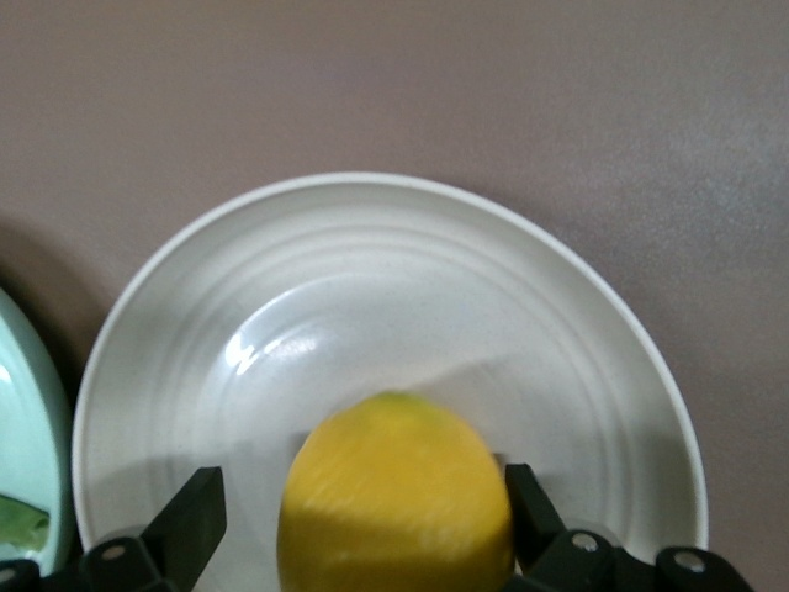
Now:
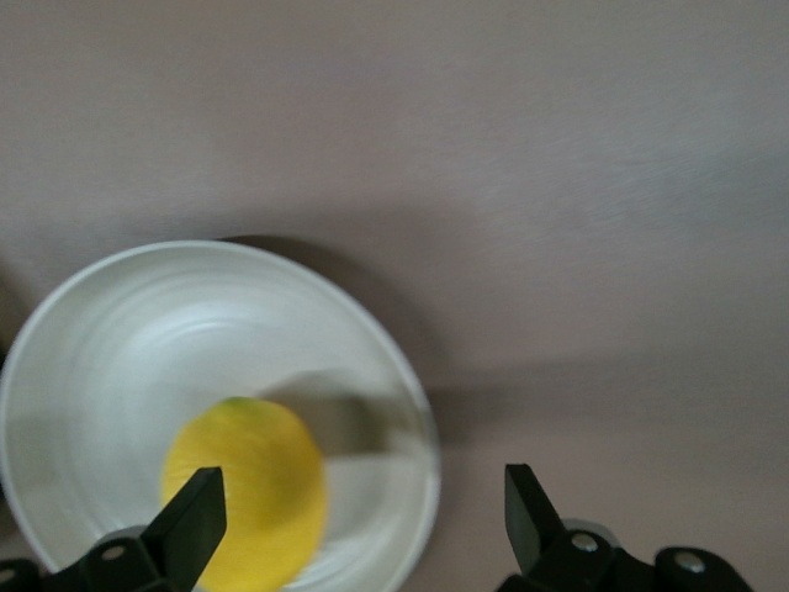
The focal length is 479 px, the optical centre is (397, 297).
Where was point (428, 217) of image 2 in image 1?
[584, 132]
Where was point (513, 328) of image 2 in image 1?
[729, 276]
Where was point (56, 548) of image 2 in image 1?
out of view
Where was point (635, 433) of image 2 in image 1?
out of view
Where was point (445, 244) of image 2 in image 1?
[613, 166]
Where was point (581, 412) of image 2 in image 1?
out of view
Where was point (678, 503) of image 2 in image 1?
out of view
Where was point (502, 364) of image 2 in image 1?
[718, 331]
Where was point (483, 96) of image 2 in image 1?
out of view
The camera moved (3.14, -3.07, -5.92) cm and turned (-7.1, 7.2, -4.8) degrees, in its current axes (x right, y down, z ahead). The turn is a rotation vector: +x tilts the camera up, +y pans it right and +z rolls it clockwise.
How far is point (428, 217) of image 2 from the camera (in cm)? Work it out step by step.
Same point in image 1: (584, 132)
Lens distortion: small
Without the rotation = (584, 132) rotated by (7.1, -7.2, 4.8) degrees = (540, 85)
Disparity in y = 85 - 217 = -132 px
Pixels from centre = 85 - 297 = -212 px
Depth = (focal length · move down - pixels from centre · move ahead) / disparity = (479 · (-3.07) - (-212) · (-5.92)) / (-132) = (-1470.53 - 1255.04) / (-132) = -2725.57 / (-132) = 20.6 cm
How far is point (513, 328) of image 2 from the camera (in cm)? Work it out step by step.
Same point in image 1: (729, 276)
Lens distortion: small
Without the rotation = (729, 276) rotated by (7.1, -7.2, 4.8) degrees = (652, 244)
Disparity in x = 652 - 513 = 139 px
Pixels from centre = 652 - 397 = 255 px
Depth = (focal length · move right - pixels from centre · move ahead) / disparity = (479 · 3.14 - 255 · (-5.92)) / 139 = (1504.06 - (-1509.6)) / 139 = 3013.66 / 139 = 21.7 cm
